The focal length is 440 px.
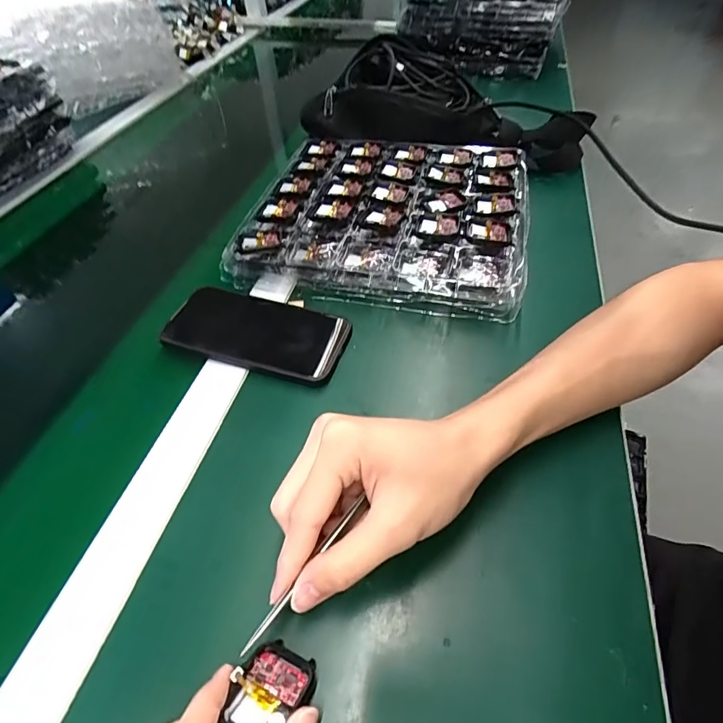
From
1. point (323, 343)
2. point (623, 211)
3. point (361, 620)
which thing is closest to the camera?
point (361, 620)

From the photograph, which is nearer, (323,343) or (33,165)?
(323,343)

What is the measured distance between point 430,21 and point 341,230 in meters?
0.585

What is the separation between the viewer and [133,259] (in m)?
0.835

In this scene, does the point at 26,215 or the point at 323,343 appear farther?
the point at 26,215

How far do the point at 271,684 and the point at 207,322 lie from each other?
287 millimetres

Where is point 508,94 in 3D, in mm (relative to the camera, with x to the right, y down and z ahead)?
(271, -493, 818)

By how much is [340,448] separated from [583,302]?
2.328 feet

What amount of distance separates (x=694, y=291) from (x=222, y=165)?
1038 mm

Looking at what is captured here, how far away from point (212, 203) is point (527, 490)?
38.03 inches

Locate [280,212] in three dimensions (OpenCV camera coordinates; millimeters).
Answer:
(-86, -159, 473)

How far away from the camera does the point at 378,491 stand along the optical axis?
0.769ft

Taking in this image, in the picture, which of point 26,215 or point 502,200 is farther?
point 26,215

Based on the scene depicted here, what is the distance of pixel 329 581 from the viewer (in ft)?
0.745

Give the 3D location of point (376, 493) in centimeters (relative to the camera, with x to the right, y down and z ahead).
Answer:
(0.8, 7.0, 23.5)

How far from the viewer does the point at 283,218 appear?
0.463 metres

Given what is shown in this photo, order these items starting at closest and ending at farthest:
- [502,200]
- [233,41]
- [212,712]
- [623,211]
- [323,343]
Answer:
1. [212,712]
2. [323,343]
3. [502,200]
4. [233,41]
5. [623,211]

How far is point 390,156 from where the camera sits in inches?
21.18

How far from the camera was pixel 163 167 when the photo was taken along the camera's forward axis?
3.061 ft

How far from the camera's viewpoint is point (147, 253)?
85.8 cm

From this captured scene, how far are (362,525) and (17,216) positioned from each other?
27.98 inches

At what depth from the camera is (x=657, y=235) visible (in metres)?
1.397

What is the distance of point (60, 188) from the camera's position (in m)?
0.709
